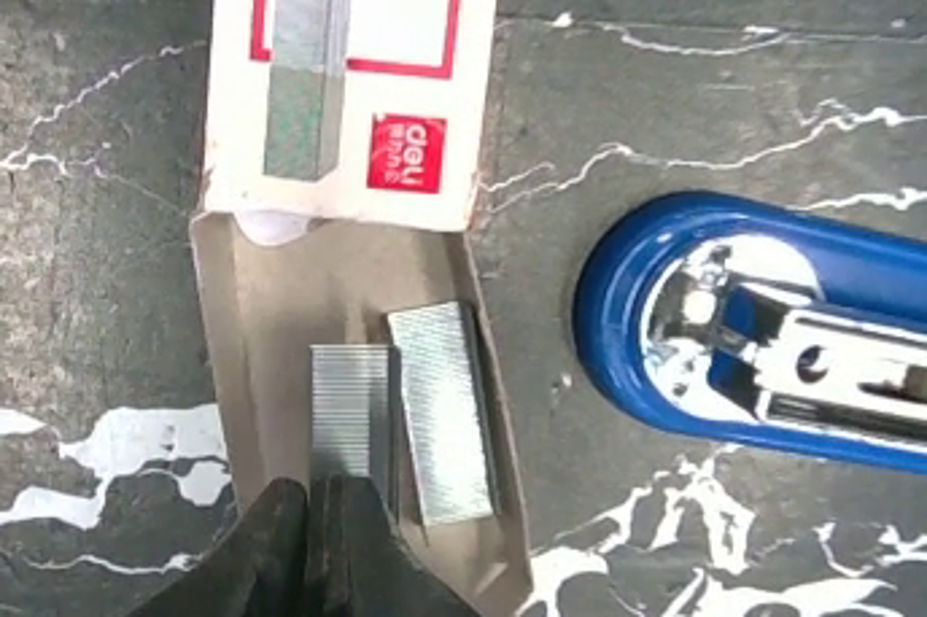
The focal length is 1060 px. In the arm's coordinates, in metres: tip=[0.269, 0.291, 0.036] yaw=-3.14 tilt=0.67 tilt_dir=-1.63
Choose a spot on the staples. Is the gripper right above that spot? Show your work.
Staples: pixel (437, 410)
Spot straight below the gripper: (307, 460)
Offset right in the picture ~ 0.019 m
Offset up in the picture ~ 0.010 m
Picture right, in the arm's axes = (cos(yaw), sin(yaw)) = (cos(-3.14), sin(-3.14)) = (-1.000, -0.002)
Picture up, in the arm's axes = (-sin(yaw), cos(yaw)) = (0.002, -1.000)
Move = offset right * picture right + offset up * picture up = 0.019 * (-1.000, -0.002) + 0.010 * (0.002, -1.000) = (-0.019, -0.010) m
Target = tip + move = (0.269, 0.291) + (-0.019, -0.010) = (0.250, 0.281) m
Length of the move = sqrt((-0.019)**2 + (-0.010)**2) = 0.021 m
Lined up (within 0.02 m)? 0.021 >= 0.02, so no
